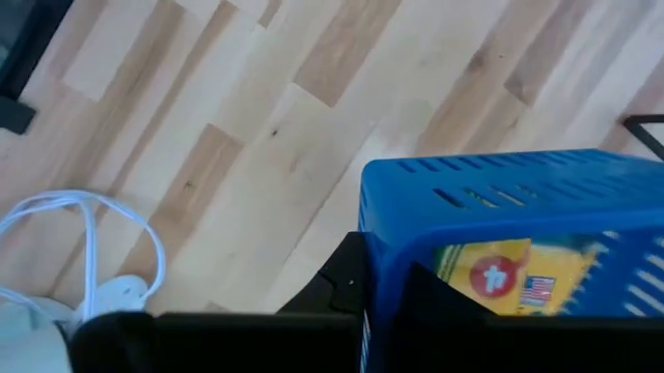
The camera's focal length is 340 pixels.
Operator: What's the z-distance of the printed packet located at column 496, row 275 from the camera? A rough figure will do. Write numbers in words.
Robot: fourteen centimetres
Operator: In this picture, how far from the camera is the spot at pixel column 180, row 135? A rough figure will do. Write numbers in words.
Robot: thirty-one centimetres
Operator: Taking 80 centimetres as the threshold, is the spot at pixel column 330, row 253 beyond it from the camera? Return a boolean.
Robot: false
